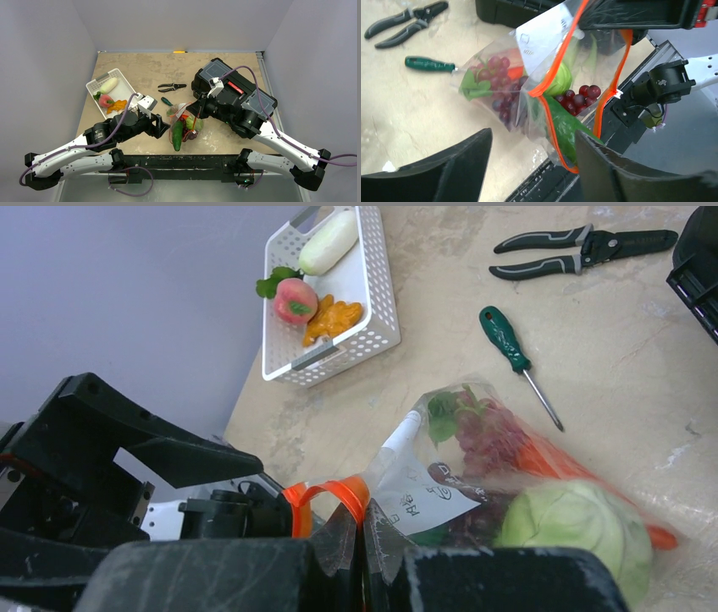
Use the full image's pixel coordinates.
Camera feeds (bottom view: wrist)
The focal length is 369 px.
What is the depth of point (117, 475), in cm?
23.8
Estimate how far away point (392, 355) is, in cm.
52.0
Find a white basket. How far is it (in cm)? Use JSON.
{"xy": [373, 307], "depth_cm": 46.0}
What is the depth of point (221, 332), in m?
0.71
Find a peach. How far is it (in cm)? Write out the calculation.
Position in the image: (294, 300)
Edge pixels: (276, 292), (316, 312)
Size in the image = √((316 - 276)² + (312 - 292)²) = 45 px
True size ≈ 6.9 cm
Distance = focal length × true size / size in the image = 369 × 6.9 / 45 = 56.6 cm
